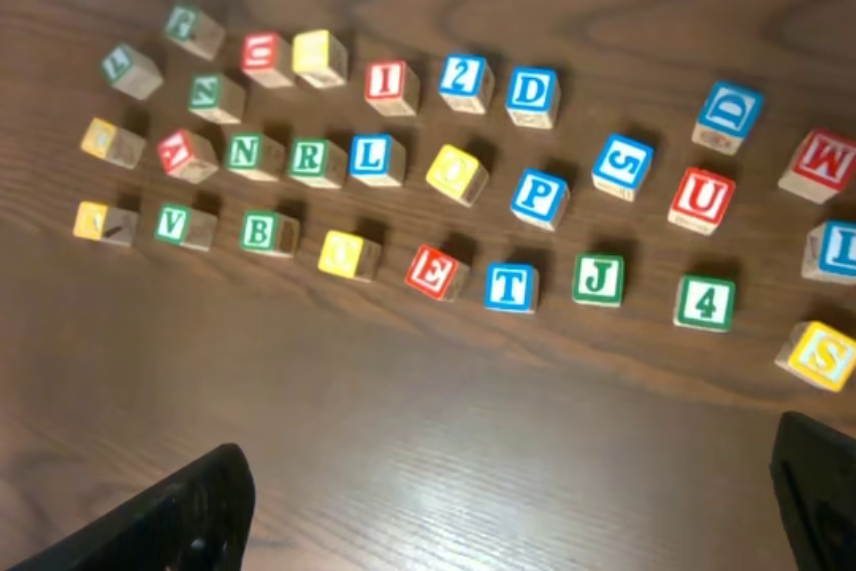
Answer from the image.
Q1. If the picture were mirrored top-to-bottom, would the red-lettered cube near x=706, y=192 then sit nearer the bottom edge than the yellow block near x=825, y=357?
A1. yes

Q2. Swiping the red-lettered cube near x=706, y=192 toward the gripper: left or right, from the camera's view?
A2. left

